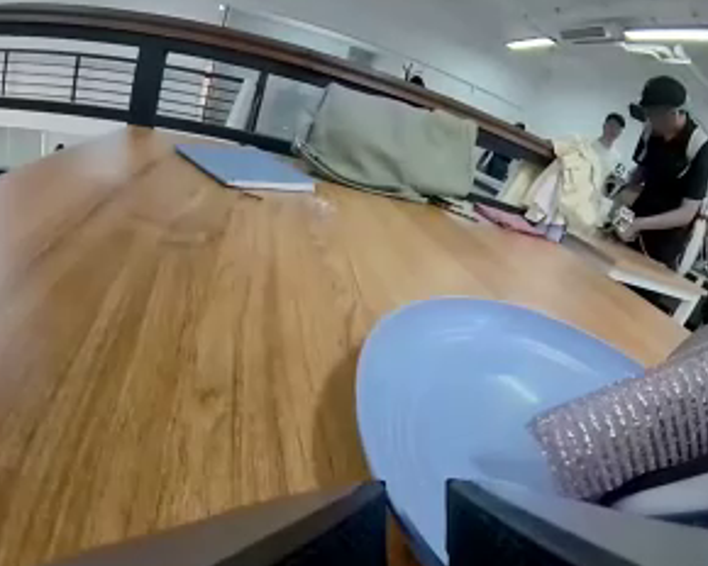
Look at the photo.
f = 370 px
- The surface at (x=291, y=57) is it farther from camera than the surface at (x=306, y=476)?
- yep
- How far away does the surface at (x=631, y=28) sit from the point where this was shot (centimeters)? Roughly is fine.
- 279 cm
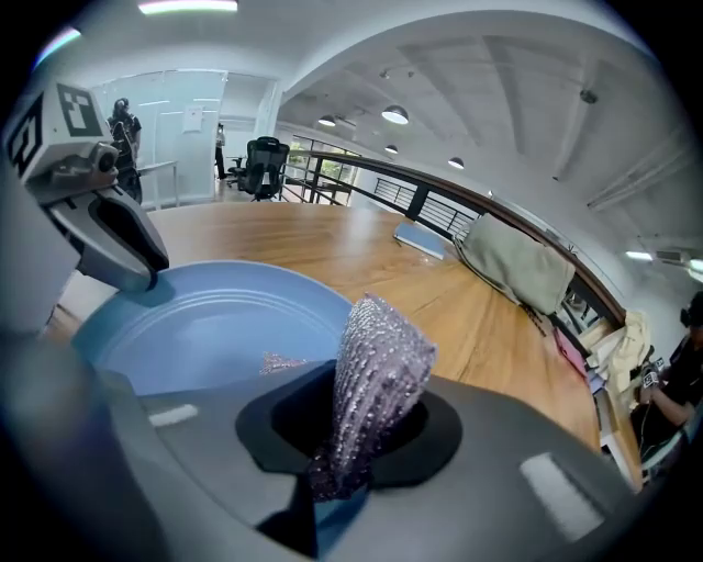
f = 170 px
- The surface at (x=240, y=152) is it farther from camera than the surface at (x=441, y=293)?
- yep
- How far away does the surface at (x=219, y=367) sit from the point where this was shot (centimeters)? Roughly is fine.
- 9 cm
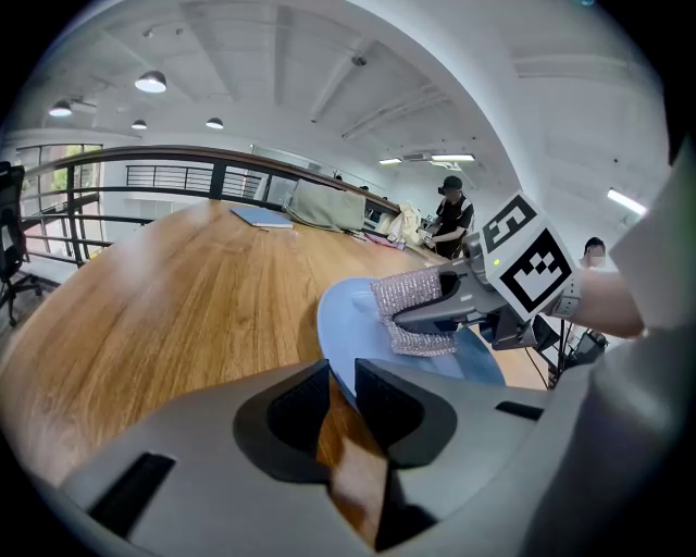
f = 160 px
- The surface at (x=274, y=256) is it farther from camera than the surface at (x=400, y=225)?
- nope
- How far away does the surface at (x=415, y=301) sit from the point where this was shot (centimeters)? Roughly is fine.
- 19 cm
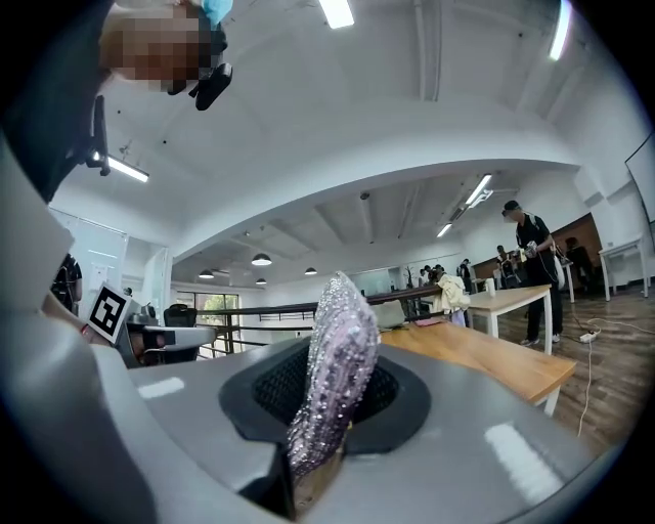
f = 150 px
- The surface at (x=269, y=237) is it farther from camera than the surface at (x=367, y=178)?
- yep
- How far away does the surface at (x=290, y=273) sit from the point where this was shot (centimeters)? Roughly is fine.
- 682 cm
